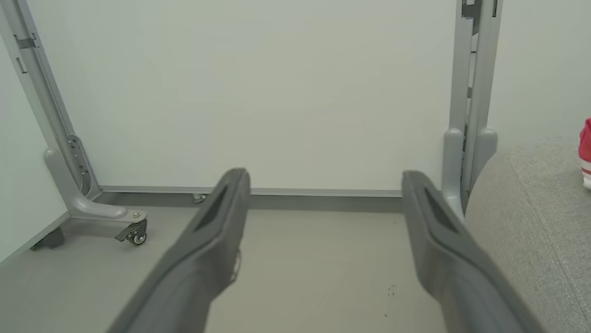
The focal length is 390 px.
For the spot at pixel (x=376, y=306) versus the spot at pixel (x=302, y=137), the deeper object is the spot at pixel (x=302, y=137).
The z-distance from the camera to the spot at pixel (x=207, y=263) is 8.3 centimeters.
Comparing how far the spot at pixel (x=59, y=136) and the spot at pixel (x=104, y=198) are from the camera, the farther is the spot at pixel (x=104, y=198).
